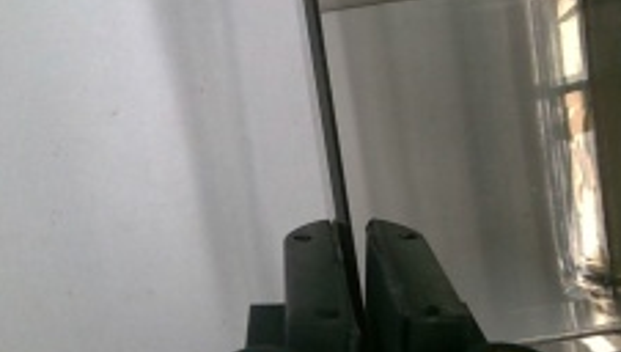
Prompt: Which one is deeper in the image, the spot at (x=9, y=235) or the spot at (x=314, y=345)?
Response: spot at (x=9, y=235)

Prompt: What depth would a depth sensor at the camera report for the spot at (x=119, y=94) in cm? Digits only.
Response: 15.2

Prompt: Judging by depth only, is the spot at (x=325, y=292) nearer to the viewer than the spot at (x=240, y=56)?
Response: Yep

